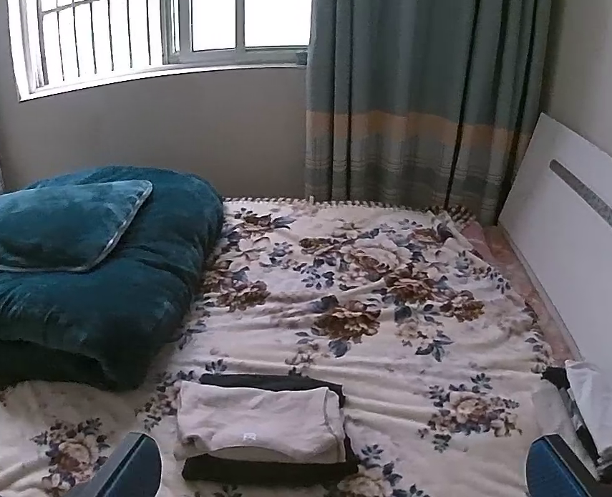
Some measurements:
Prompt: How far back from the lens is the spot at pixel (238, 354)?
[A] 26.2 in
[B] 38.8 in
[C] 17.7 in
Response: [B] 38.8 in

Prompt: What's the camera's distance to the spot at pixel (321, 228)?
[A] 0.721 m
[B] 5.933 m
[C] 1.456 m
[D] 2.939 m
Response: [C] 1.456 m

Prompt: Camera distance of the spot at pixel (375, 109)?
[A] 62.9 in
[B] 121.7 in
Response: [A] 62.9 in

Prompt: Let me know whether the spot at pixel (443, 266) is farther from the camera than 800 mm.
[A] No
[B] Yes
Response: [B] Yes

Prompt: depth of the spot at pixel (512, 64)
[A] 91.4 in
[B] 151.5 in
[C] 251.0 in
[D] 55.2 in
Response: [D] 55.2 in

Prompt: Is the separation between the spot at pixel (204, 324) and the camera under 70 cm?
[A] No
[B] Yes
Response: [A] No

